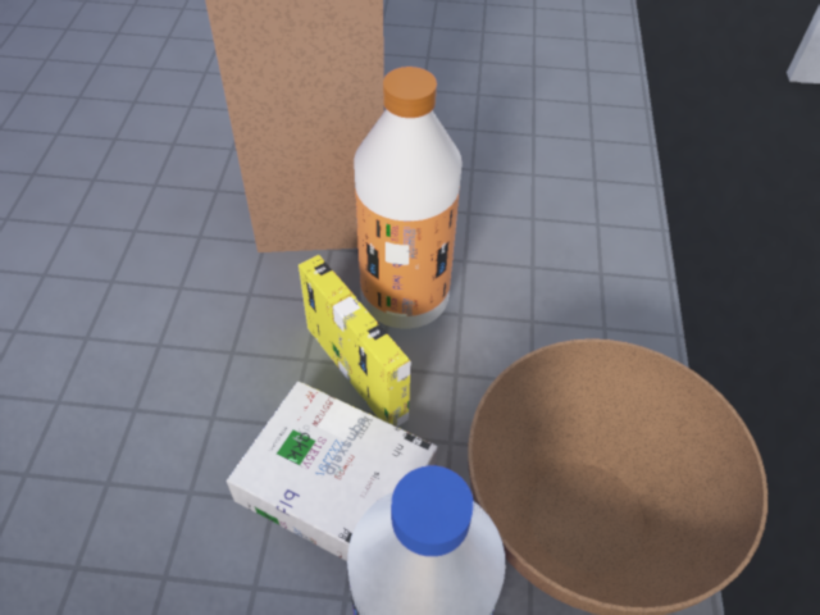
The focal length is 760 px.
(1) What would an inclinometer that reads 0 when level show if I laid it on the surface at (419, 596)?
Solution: 61°
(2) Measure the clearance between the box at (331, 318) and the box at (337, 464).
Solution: 0.9 cm
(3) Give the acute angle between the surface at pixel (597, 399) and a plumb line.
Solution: 31°
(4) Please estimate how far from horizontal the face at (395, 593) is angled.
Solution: 61°
